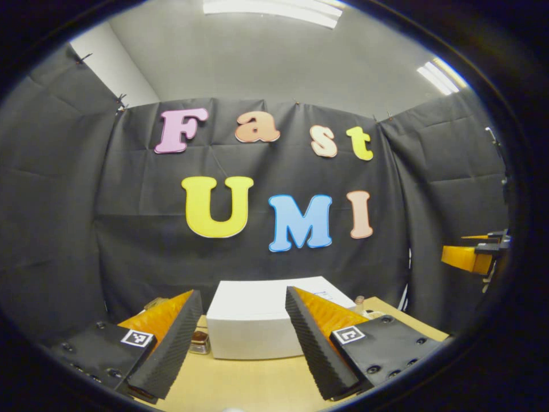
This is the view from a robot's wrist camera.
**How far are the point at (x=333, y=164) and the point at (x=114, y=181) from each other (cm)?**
129.5 centimeters.

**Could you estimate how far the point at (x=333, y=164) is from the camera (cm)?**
111.5 centimeters.

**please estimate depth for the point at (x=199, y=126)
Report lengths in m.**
0.956 meters.

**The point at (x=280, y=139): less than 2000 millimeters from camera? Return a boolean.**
True

